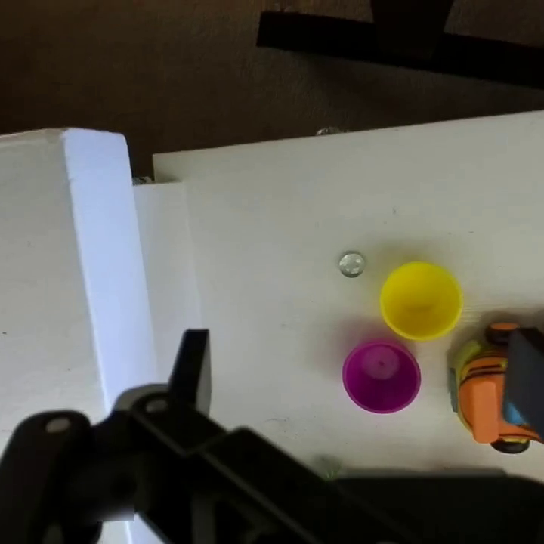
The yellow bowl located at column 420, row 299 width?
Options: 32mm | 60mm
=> 60mm
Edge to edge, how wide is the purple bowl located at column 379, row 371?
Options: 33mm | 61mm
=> 61mm
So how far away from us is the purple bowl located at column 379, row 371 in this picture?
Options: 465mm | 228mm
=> 465mm
